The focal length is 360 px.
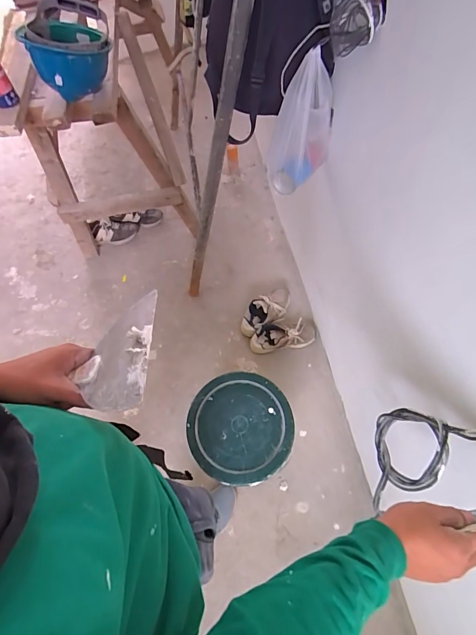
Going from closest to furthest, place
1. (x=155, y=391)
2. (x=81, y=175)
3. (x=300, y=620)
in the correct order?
(x=300, y=620)
(x=155, y=391)
(x=81, y=175)

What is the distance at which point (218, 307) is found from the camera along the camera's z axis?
1.616 meters

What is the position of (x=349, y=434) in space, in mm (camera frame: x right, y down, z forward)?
(392, 408, 1282)

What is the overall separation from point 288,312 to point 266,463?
0.731m

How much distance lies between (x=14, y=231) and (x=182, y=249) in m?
0.985

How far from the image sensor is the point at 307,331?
146.6 cm

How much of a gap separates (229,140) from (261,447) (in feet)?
2.867

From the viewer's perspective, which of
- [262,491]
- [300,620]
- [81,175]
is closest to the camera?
[300,620]

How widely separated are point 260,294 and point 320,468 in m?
0.727

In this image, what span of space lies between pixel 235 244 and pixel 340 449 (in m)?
1.029

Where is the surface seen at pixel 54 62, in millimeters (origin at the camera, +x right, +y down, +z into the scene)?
(-465, -646, 886)

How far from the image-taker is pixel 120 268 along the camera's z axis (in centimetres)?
174.7

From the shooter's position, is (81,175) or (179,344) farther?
(81,175)

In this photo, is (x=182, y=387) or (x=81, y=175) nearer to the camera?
(x=182, y=387)

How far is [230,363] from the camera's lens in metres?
1.494

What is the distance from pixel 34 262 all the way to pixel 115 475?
1763mm

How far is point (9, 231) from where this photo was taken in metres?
1.958

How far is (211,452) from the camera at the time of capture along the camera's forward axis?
1018mm

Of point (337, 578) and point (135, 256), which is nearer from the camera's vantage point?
point (337, 578)

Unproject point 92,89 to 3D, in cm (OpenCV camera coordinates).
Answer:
(-39.8, -62.4, 95.8)

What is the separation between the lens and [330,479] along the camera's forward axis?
4.109 feet

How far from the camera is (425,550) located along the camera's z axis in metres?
0.410

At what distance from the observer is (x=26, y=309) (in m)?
1.677
